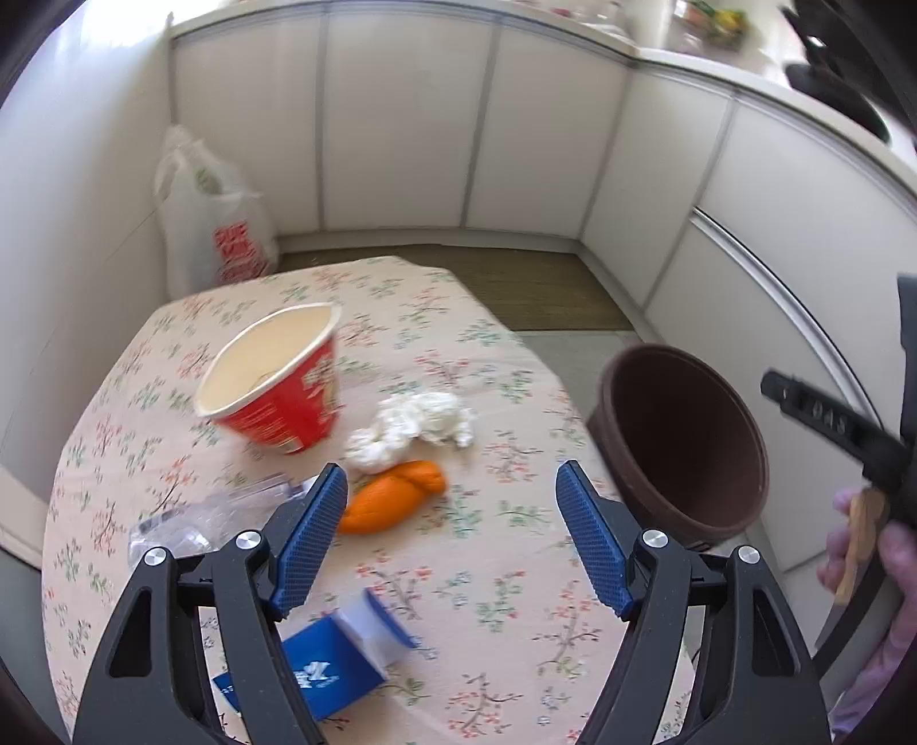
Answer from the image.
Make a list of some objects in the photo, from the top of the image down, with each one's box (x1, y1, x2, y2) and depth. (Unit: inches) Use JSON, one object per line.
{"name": "white plastic bag", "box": [154, 126, 279, 300], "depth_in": 24.3}
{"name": "red paper bucket", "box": [194, 303, 340, 453], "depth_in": 9.0}
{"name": "brown trash bin", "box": [588, 344, 769, 550], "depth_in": 18.4}
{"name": "crumpled white tissue", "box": [344, 391, 475, 473], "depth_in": 12.1}

